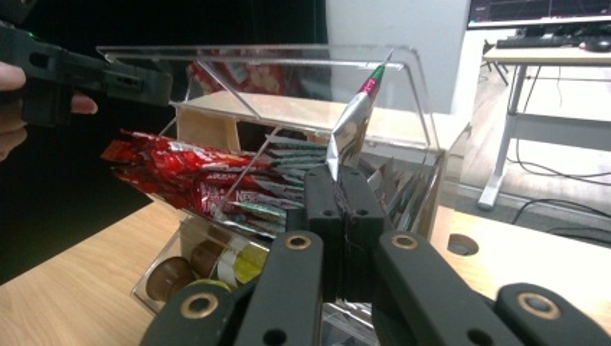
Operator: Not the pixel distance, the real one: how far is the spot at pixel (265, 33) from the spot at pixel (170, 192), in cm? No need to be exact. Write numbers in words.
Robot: one hundred fifty-four centimetres
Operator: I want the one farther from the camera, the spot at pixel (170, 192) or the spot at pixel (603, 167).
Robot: the spot at pixel (603, 167)
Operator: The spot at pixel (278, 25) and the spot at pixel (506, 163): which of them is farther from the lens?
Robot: the spot at pixel (506, 163)
